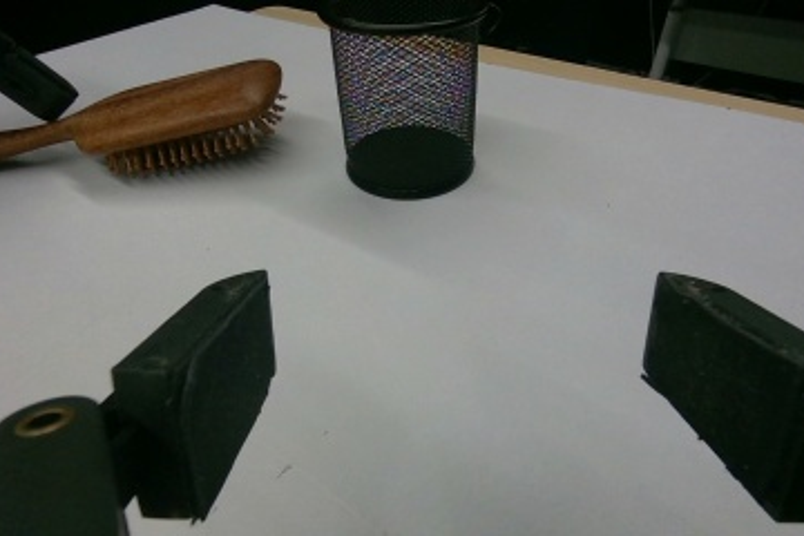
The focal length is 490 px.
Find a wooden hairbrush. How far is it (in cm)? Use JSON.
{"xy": [188, 119], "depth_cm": 28.9}
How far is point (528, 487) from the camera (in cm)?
16.3
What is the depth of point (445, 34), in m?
0.229
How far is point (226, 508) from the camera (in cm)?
16.1
